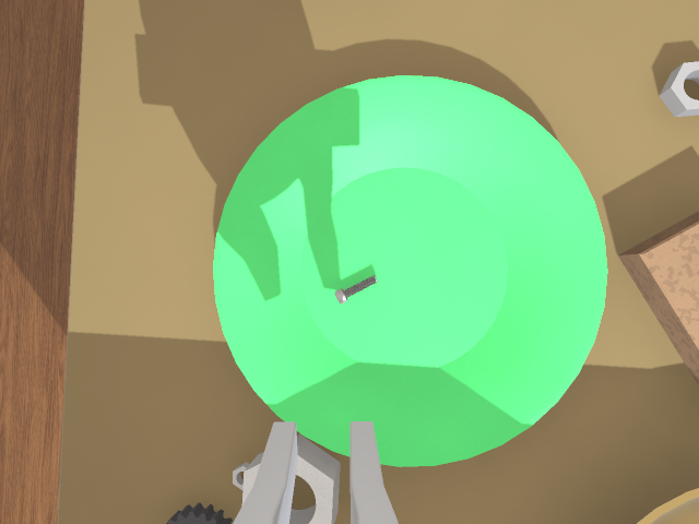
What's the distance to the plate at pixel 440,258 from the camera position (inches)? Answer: 8.8 inches
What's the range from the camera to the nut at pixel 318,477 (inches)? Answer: 8.3 inches
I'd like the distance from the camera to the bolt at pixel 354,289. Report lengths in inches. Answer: 8.8 inches
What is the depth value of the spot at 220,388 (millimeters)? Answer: 239 millimeters
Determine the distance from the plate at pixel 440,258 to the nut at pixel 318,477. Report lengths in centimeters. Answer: 10.6 centimeters
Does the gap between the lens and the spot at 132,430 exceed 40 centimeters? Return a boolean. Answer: false
